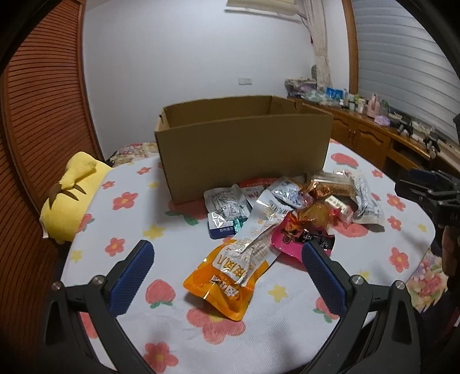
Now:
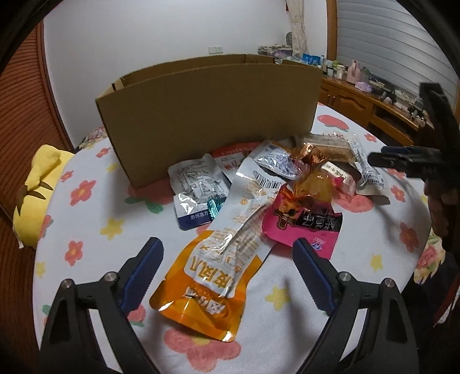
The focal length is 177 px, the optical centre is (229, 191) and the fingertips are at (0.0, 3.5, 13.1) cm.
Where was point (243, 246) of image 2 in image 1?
[256, 252]
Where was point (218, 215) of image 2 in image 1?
[240, 230]
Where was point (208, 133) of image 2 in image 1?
[238, 168]
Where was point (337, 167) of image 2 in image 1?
[338, 200]
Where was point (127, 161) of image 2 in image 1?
[173, 184]
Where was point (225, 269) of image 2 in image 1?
[242, 264]
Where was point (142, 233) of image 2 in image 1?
[179, 238]
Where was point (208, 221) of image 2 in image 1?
[232, 234]
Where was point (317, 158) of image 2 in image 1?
[321, 192]
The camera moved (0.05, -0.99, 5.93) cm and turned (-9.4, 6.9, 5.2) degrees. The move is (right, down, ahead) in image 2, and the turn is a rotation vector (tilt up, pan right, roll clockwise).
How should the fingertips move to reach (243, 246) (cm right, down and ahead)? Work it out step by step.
In image 1: (256, 252)
Lens distortion: small
With the camera's turn undone = (256, 252) rotated by (9.4, -6.9, -5.2) degrees = (238, 219)
Parallax in y = 219 - 246 = -27 px
Pixels from centre = 219 - 191 = 28 px
Depth = (focal length * move down - pixels from centre * move ahead) / parallax = (177 * (-0.99) - 28 * 5.93) / (-27) = (-175.23 - 166.04) / (-27) = -341.27 / (-27) = 12.6 cm
Right of the camera ~ 1.0 cm
Down from the camera ~ 4.1 cm
Offset = (right, down, depth) - fingertips = (1.0, 4.1, 12.6) - (0.0, 3.5, 13.1) = (1.0, 0.6, -0.5) cm
Between the fingers? yes
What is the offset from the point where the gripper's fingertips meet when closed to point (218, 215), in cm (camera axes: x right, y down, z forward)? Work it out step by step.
In image 1: (240, 230)
Lens distortion: small
With the camera's turn undone = (240, 230) rotated by (9.4, -6.9, -5.2) degrees = (221, 200)
Parallax in y = 200 - 215 = -15 px
Pixels from centre = 200 - 191 = 9 px
Depth = (focal length * move down - pixels from centre * move ahead) / parallax = (177 * (-0.99) - 9 * 5.93) / (-15) = (-175.23 - 53.37) / (-15) = -228.6 / (-15) = 15.2 cm
Right of the camera = (x - centre x) * depth / focal length = (218 - 229) * 15.2 / 177 = -0.9 cm
Down from the camera = (y - centre y) * depth / focal length = (215 - 191) * 15.2 / 177 = 2.1 cm
Offset = (right, down, depth) - fingertips = (-0.9, 2.1, 15.2) - (0.0, 3.5, 13.1) = (-0.9, -1.4, 2.1) cm
Between the fingers? no
